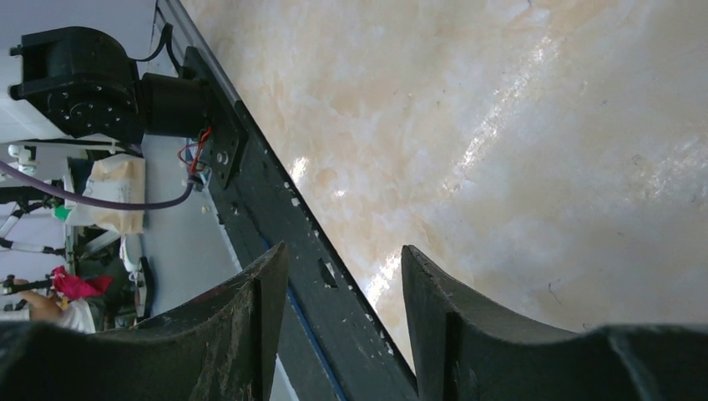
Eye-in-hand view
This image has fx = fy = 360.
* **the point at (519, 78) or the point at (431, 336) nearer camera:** the point at (431, 336)
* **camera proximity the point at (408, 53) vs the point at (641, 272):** the point at (641, 272)
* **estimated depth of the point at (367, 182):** 22.0 cm
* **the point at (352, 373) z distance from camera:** 23.5 cm
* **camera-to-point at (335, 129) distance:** 24.2 cm
